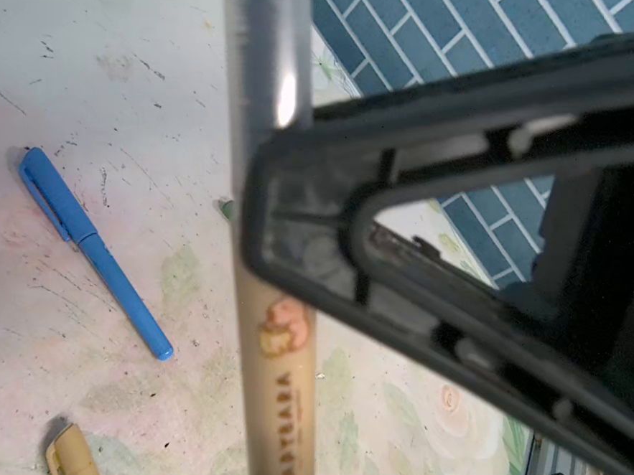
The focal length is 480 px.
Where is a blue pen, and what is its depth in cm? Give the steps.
Location: (47, 187)
Edge pixels: (25, 155), (164, 360)
Apparent span = √((164 - 25)² + (360 - 155)²) = 248 px
Actual span ≈ 13.4 cm
Distance from the camera = focal length × actual span / apparent span = 480 × 13.4 / 248 = 25.9 cm
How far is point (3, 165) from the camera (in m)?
0.270
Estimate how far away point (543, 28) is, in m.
0.545
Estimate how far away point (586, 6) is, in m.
0.518
